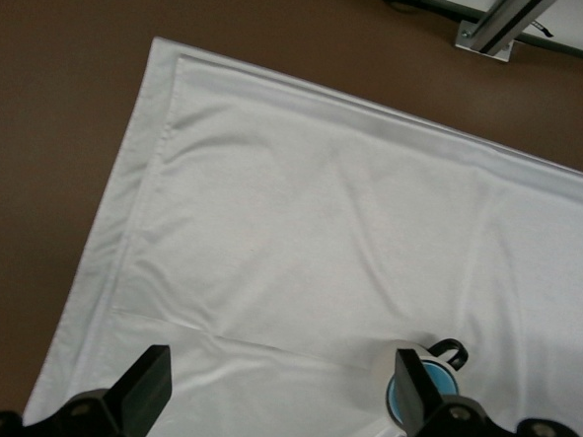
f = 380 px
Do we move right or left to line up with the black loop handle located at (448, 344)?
right

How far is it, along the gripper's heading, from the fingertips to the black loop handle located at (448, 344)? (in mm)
316 mm

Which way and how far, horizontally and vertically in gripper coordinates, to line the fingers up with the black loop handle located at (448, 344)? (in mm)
right 190 mm / down 125 mm

